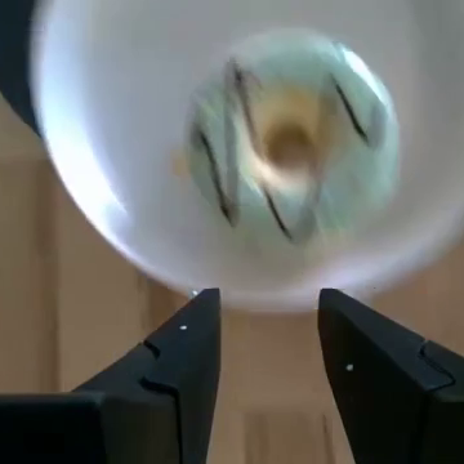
Input: What two moves in the plane normal to the approach direction would put the TCP in line with the green-white donut near (x=293, y=134)? Answer in a sentence.
Output: Lining up the fingers on the green-white donut near (x=293, y=134) means moving them 1.0 cm right and 3.6 cm up.
Input: how far ahead along the gripper direction is the green-white donut near (x=293, y=134)
Answer in a sentence.
Output: The green-white donut near (x=293, y=134) lies ahead of the gripper tips, along the gripper axis, by 6.0 cm.
